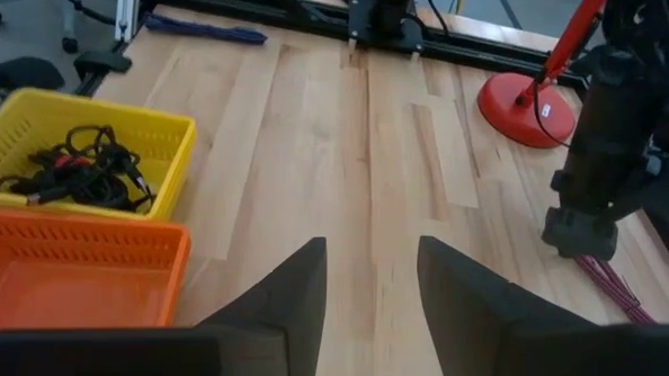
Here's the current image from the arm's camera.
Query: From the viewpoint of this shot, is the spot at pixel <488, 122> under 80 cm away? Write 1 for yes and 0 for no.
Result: 1
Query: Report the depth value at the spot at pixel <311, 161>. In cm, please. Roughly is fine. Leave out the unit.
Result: 43
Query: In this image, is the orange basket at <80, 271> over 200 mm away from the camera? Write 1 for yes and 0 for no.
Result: 1
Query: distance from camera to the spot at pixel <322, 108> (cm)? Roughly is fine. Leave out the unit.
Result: 49
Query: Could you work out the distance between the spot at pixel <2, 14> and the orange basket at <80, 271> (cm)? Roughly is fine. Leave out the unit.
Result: 224
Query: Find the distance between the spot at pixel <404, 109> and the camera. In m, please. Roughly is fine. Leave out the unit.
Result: 0.52
